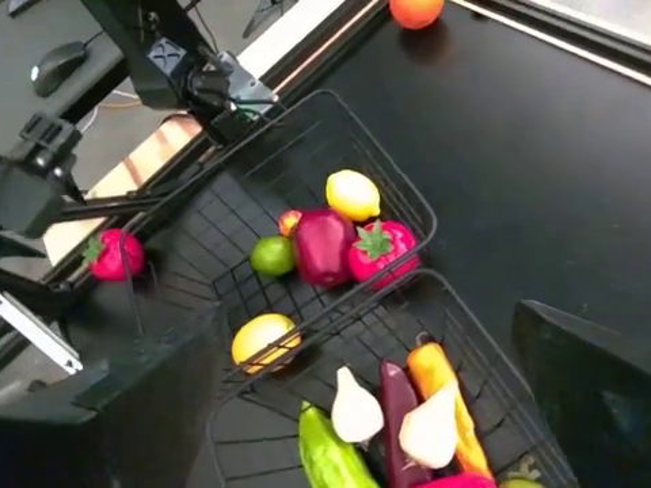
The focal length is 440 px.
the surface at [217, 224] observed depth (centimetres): 62
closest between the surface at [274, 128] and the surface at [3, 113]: surface at [274, 128]
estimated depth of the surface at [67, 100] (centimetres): 85
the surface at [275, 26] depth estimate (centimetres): 77
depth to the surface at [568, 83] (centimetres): 50
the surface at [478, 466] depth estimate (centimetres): 34
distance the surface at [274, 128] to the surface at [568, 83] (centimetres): 39
